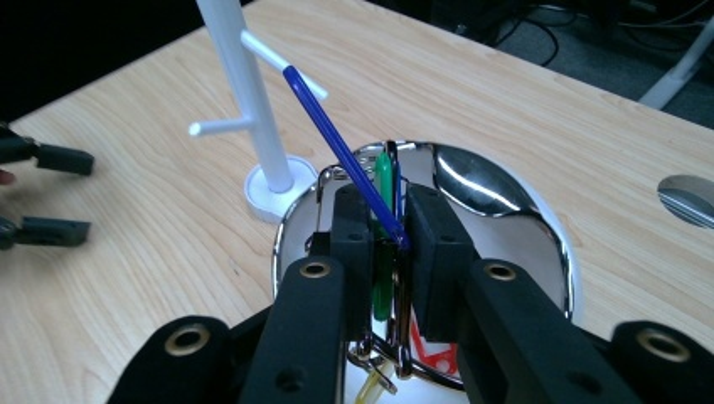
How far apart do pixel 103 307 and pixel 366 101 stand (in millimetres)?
274

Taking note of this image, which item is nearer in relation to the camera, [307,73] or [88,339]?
[88,339]

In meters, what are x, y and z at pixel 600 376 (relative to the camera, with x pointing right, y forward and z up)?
(0.032, 0.048, -0.023)

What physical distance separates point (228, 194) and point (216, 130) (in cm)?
11.4

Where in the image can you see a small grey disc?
(686, 197)

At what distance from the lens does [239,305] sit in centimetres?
24.6

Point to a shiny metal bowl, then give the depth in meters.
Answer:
(484,180), 0.143 meters

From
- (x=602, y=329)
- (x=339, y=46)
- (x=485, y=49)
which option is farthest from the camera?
(x=339, y=46)

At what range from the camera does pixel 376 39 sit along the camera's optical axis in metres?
0.422

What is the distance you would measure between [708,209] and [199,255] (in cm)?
38.2

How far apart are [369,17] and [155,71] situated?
26.3 centimetres

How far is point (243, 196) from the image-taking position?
0.303 m

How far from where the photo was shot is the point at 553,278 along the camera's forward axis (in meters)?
0.135

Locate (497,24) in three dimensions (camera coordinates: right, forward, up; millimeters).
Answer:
(566, 1458, 711)

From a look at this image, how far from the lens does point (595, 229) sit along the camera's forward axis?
10.15 inches

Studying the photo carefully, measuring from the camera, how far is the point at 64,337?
0.243 metres

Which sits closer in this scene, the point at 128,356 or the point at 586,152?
the point at 128,356

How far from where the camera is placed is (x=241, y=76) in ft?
0.675

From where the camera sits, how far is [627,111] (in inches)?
12.73
